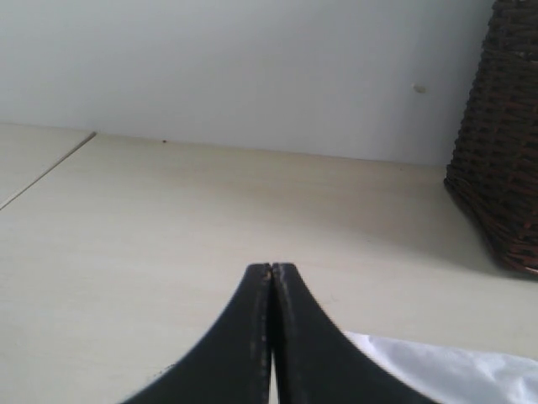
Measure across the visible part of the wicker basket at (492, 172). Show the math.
Physical span ≈ 28.2 cm
Edge pixels: (491, 18), (491, 250)
Apparent span = 250 − 18 = 232 px
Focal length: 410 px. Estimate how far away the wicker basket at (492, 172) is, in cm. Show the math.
Depth = focal length × physical span ÷ apparent span = 410 × 28.2 ÷ 232 = 49.8 cm
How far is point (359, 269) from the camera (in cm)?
44.5
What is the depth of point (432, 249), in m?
0.485
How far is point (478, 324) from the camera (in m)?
0.385
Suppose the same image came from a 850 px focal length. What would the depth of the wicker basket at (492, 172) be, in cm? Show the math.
Depth = focal length × physical span ÷ apparent span = 850 × 28.2 ÷ 232 = 103.3 cm
